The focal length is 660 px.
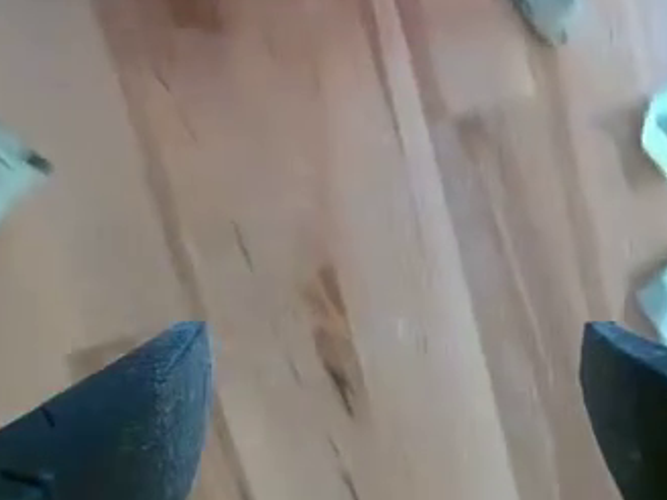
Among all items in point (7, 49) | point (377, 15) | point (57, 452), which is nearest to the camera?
point (57, 452)

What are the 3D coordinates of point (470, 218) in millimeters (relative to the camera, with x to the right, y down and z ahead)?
(48, -11, 232)

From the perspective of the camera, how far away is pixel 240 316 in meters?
0.215

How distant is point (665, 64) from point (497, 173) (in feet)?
0.271

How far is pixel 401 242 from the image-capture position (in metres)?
0.226

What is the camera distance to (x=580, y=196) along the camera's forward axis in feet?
0.790

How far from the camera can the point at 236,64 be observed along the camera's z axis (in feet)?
0.697

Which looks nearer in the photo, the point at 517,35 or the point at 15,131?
the point at 15,131

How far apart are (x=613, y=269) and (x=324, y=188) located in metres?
0.113

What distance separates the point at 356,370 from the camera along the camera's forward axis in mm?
224

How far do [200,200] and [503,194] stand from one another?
10.5 centimetres

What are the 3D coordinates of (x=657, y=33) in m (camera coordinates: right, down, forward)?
(0.123, -0.082, 0.247)

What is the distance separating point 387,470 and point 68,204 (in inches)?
5.36

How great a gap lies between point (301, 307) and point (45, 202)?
86mm

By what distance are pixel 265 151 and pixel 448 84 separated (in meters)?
0.069

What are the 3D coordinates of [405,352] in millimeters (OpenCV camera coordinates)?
(25, 35, 228)

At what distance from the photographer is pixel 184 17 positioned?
209 mm

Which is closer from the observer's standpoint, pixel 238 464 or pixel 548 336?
pixel 238 464

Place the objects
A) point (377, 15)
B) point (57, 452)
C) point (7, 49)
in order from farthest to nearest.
point (377, 15) → point (7, 49) → point (57, 452)

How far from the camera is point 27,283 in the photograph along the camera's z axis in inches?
7.90

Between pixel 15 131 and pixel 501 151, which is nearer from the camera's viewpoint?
pixel 15 131

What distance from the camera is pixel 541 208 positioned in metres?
0.238

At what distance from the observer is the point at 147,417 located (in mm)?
80
